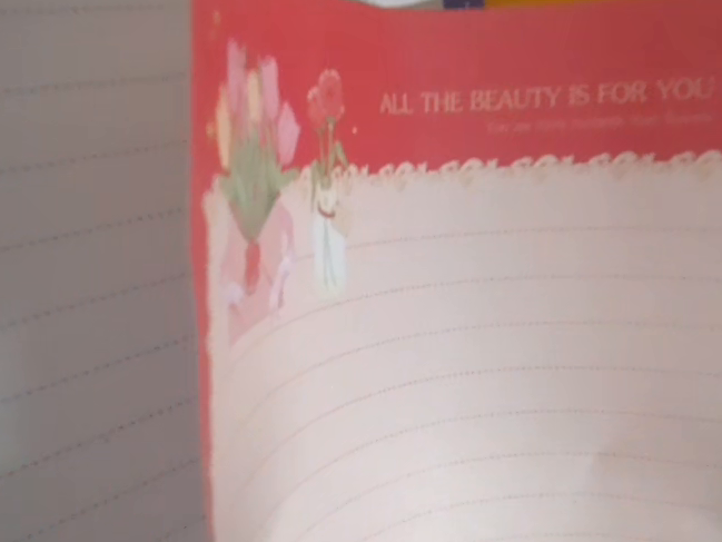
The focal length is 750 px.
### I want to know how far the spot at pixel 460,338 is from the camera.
About 5in.

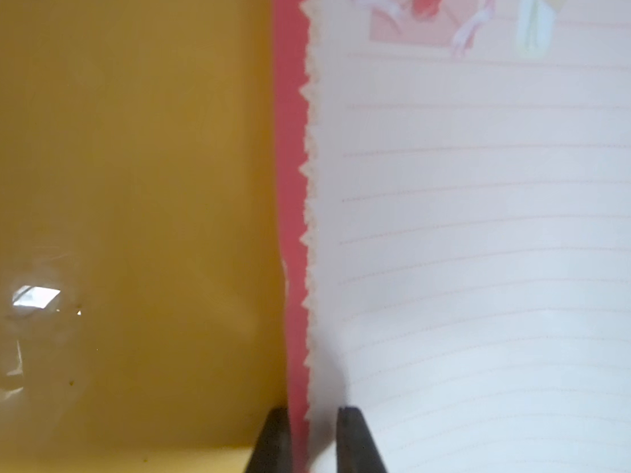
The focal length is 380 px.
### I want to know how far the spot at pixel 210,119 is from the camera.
About 3in.

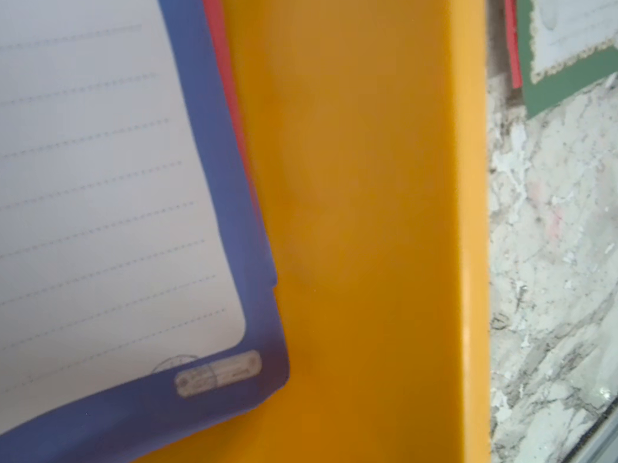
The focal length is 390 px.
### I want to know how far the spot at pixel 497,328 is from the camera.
About 7in.

